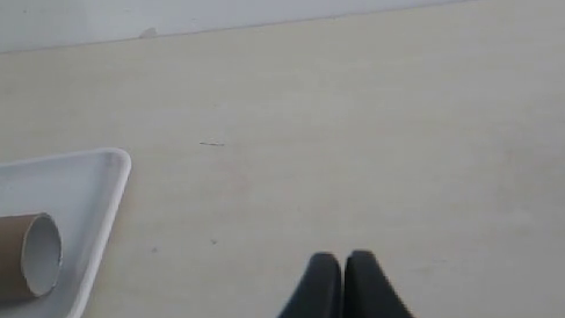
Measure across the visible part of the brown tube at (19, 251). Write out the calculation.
True size ≈ 5.0 cm
Opposite edges: (19, 216), (19, 300)
Apparent size = 300 - 216 = 84 px
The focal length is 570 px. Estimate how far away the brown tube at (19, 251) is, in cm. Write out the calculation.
Distance from the camera = focal length × true size / apparent size = 570 × 5.0 / 84 = 33.9 cm
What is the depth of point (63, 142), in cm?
50.7
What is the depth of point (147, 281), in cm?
36.0
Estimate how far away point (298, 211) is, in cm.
39.7
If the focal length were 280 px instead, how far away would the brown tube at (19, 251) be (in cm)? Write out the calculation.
Distance from the camera = focal length × true size / apparent size = 280 × 5.0 / 84 = 16.7 cm
